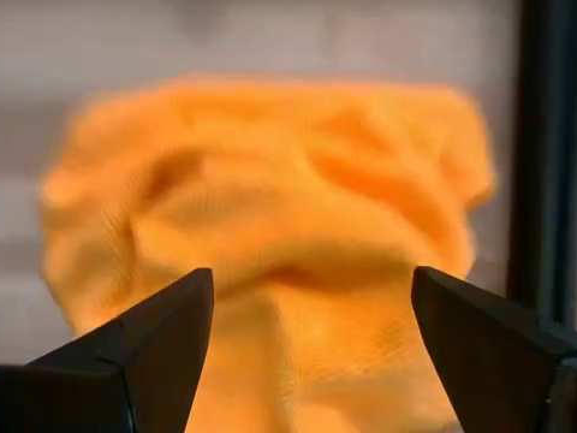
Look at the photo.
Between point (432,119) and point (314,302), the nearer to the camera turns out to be point (314,302).
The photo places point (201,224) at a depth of 5.8 in.
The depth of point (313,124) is 6.3 in.
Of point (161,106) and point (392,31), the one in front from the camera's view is point (161,106).
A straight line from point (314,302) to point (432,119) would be 3.9 in long.
